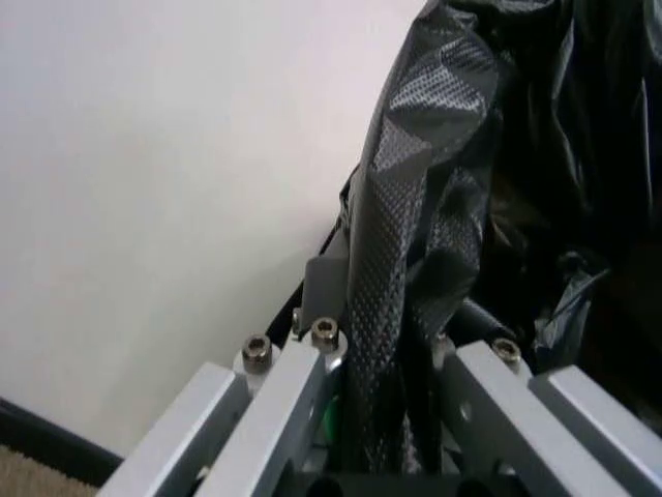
Pixel 73,264 sits 0.388 m from the camera.
The camera is separated from pixel 167,149 by 0.369 m.
The estimated depth of pixel 280,145 from the camera is 0.395 m.
The distance between the camera and pixel 261,161 comes out to 0.396 m.
From where the picture was taken, pixel 163,77 is about 0.346 m away.
The image puts pixel 166,165 at a depth of 0.375 m.
